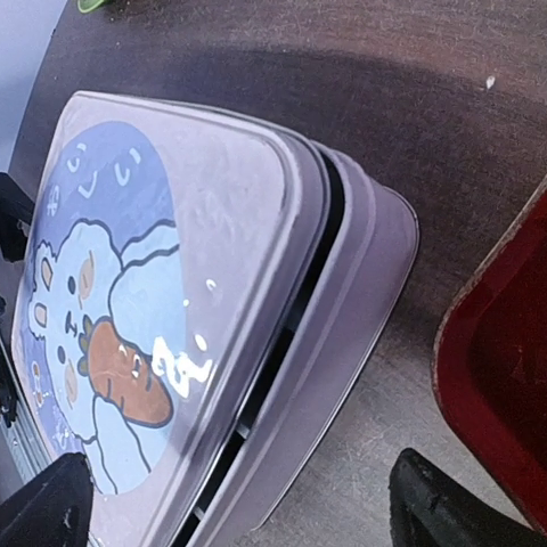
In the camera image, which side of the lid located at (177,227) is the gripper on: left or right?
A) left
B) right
B) right
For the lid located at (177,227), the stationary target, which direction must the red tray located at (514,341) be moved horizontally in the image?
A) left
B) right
A) left
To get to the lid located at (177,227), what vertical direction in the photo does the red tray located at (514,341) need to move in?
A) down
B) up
B) up
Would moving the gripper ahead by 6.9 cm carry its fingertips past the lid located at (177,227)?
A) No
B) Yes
B) Yes
